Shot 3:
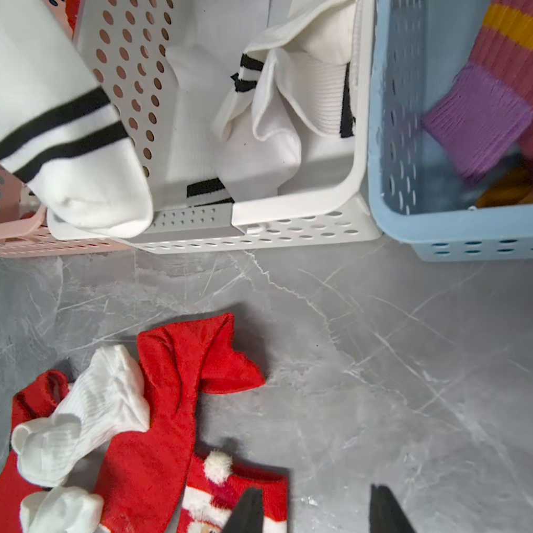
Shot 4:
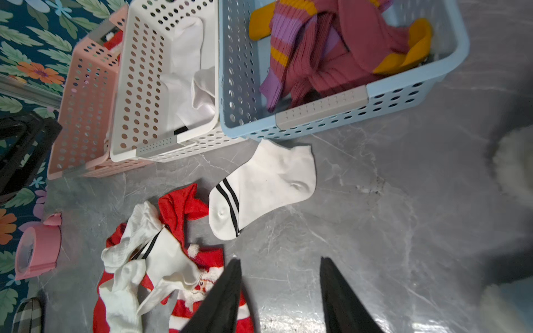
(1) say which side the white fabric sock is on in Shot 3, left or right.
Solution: left
